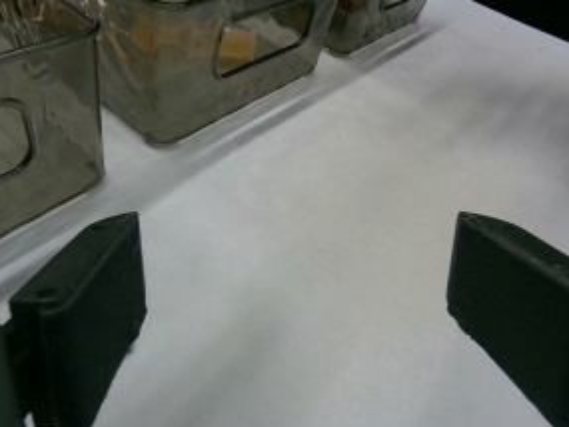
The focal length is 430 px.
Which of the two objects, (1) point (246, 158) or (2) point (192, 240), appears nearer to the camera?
(2) point (192, 240)

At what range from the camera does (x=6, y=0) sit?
7.04 inches

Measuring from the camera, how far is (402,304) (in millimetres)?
194

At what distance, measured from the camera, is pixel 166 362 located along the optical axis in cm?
15.3

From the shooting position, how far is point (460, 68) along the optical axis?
14.92 inches

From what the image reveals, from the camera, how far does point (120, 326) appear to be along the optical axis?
8.2 centimetres

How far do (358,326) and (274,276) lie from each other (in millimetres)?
41

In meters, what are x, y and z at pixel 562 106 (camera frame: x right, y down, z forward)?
(0.234, -0.090, 0.375)

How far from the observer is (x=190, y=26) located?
7.27 inches

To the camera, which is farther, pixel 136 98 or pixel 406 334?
pixel 136 98

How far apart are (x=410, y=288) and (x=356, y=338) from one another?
1.60 inches

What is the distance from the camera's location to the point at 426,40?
401mm

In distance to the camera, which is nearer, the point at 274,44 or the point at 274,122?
the point at 274,122

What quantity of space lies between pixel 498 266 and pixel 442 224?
0.156m

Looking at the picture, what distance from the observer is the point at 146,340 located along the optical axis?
0.156 m

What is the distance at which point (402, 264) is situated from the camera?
21.0cm

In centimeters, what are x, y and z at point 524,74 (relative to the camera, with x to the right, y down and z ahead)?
(21.8, -12.7, 40.4)

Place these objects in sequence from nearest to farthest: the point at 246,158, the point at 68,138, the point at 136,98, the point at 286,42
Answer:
the point at 68,138 → the point at 136,98 → the point at 246,158 → the point at 286,42

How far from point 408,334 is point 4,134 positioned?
8.00 inches

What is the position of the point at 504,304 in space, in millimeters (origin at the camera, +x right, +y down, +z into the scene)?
(42, 18, 86)

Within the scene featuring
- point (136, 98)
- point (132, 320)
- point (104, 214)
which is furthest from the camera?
point (136, 98)

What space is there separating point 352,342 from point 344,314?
1.3cm
